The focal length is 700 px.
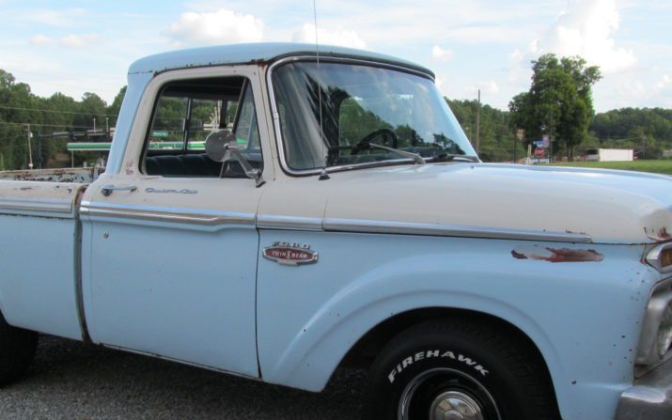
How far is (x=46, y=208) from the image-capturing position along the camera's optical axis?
4.01m

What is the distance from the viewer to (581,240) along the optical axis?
97.9 inches

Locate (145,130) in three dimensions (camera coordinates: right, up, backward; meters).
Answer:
(-1.05, 0.44, -3.82)

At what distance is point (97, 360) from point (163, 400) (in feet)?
3.78

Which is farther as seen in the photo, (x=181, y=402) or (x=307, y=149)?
(x=181, y=402)

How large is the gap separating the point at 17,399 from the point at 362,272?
272 cm

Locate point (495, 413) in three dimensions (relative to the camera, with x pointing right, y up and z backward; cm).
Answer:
(62, -80, -275)

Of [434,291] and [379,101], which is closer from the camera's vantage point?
[434,291]

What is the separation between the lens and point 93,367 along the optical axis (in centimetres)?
503

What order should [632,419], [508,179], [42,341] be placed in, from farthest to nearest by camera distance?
[42,341] → [508,179] → [632,419]

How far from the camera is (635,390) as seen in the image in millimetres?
2425

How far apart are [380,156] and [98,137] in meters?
3.09

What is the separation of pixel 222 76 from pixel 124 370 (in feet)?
8.12

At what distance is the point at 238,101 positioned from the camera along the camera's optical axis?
156 inches

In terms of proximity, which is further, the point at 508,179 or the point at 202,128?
the point at 202,128

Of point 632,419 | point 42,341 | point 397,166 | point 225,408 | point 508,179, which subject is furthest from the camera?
point 42,341

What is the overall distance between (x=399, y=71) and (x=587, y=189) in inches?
64.9

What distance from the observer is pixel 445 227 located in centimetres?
274

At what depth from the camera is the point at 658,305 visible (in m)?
2.41

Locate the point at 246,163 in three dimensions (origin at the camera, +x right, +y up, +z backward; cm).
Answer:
(-43, 22, -335)

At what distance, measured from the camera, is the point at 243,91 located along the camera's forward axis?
3650mm

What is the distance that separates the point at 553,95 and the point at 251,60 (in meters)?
73.4

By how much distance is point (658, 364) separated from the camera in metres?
2.58
